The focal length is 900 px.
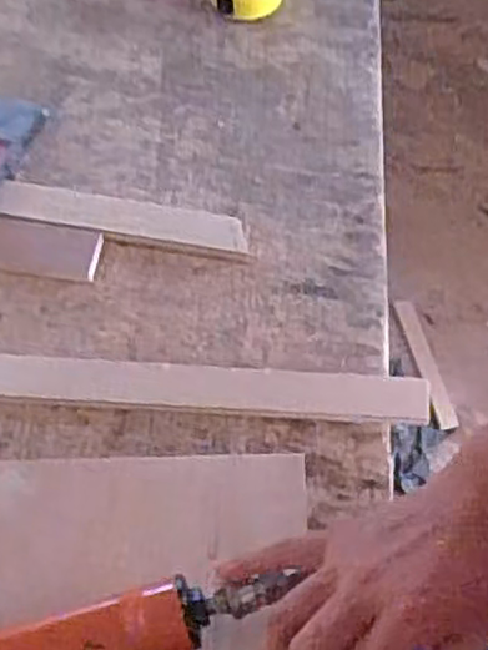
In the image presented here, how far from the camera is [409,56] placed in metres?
1.981

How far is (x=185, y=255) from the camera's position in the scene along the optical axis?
2.345 ft

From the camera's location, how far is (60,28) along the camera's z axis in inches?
33.48

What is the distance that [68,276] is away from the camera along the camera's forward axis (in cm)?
70.7

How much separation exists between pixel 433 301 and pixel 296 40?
0.848 meters

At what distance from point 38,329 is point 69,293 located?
39 mm

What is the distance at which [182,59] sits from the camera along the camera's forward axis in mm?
828

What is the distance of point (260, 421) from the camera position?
2.096ft

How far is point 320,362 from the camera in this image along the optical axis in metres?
0.665

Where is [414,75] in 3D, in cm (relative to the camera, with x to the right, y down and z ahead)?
(36.7, -51.8, 198.3)

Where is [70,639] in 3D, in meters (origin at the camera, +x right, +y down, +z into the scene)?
(-0.094, 0.171, 0.473)

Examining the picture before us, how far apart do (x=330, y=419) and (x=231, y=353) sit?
91 millimetres

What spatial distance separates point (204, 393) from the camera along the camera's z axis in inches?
25.46

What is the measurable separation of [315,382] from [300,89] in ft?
0.944

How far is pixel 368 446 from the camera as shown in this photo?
24.72 inches

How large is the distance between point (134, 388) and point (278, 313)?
125 mm

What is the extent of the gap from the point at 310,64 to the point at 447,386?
2.771 feet

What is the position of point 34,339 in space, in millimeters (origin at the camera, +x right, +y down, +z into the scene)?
(-153, 14, 677)
